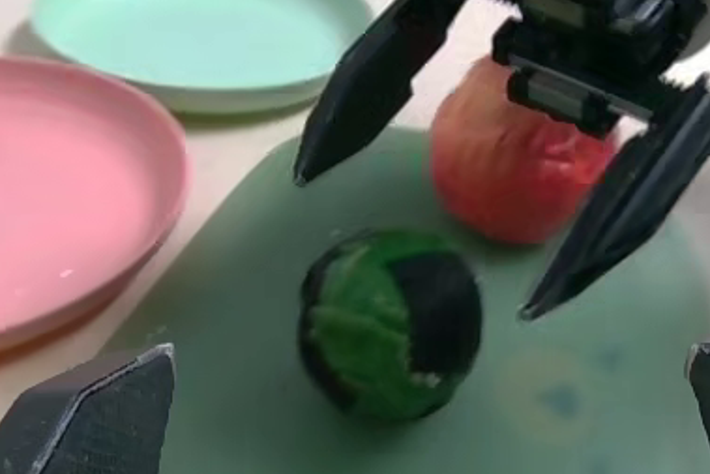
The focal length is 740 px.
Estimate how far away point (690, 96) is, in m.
0.187
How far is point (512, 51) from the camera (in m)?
0.236
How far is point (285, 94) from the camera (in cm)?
37.8
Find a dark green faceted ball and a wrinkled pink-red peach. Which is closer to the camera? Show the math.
Dark green faceted ball: pixel (392, 326), depth ≈ 20.9 cm
Wrinkled pink-red peach: pixel (523, 173), depth ≈ 28.2 cm
Compare the depths: 20.9 < 28.2
Closer to the camera: dark green faceted ball
